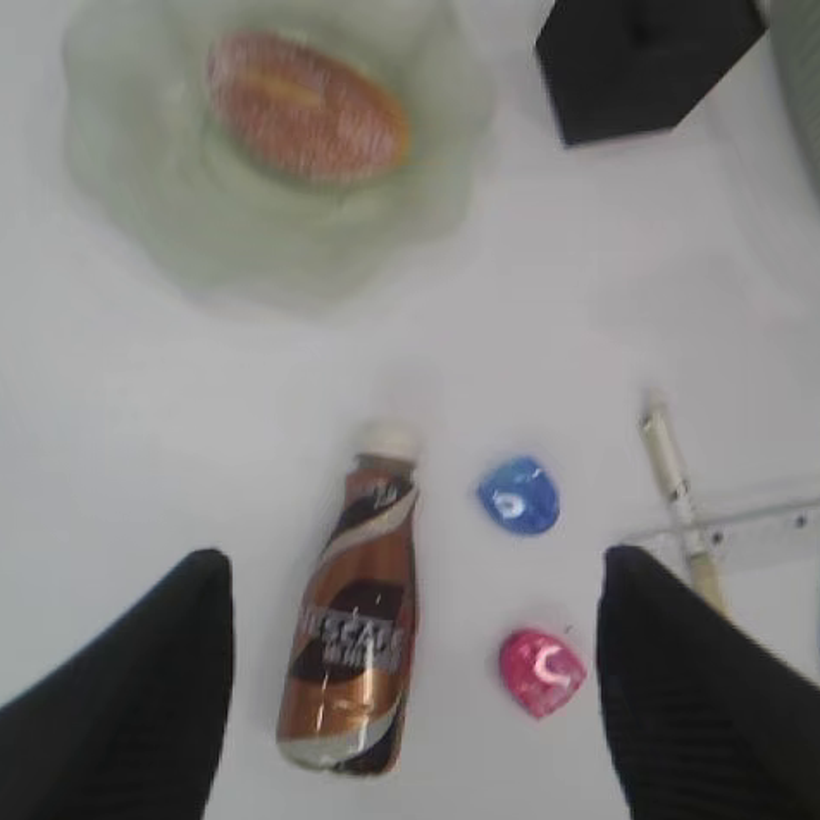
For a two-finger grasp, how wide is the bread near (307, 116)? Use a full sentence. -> Side to side, the width of the bread near (307, 116) is about 6.0 cm.
